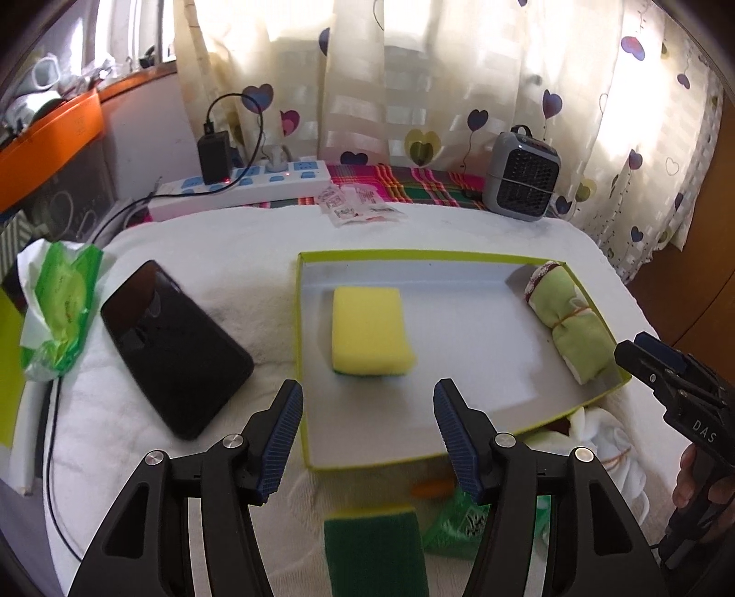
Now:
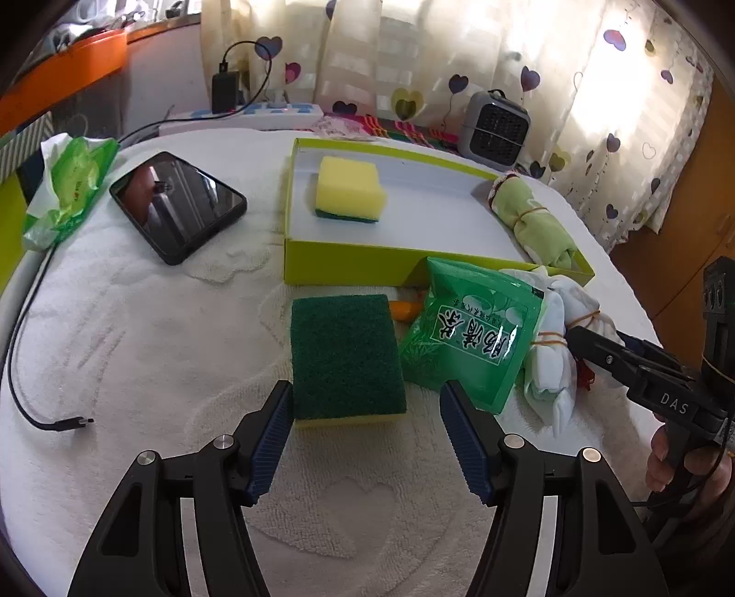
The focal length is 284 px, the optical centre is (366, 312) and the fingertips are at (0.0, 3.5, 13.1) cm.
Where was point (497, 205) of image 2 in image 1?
[535, 303]
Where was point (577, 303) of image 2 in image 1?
[609, 446]
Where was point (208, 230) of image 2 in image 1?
[217, 403]
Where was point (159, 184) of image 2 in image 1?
[151, 319]
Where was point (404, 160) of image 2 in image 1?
[432, 260]
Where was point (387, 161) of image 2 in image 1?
[413, 265]
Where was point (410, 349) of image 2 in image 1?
[437, 540]
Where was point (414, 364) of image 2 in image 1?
[440, 549]
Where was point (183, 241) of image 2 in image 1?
[193, 417]
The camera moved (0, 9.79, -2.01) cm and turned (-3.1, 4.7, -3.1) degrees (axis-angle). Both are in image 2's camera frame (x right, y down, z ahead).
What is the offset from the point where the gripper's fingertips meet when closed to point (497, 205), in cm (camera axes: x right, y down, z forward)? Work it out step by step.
Match in image 1: (535, 303)
Lens distortion: too large to triangulate
Estimated depth: about 26.0 cm
Right of the camera: about 13.7 cm
Down from the camera: about -11.1 cm
From the fingertips = (right, down, depth) - fingertips = (13.7, -11.1, 26.0) - (0.0, 3.5, 13.1) = (13.7, -14.6, 12.9) cm
Between the fingers? no
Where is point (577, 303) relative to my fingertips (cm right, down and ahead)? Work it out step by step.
Match in image 1: (609, 446)
Lens distortion: too large to triangulate
Estimated depth: about 15.9 cm
Right of the camera: about 14.8 cm
Down from the camera: about -0.6 cm
From the fingertips = (right, down, depth) - fingertips = (14.8, -0.6, 15.9) - (0.0, 3.5, 13.1) = (14.8, -4.1, 2.8) cm
Between the fingers? no
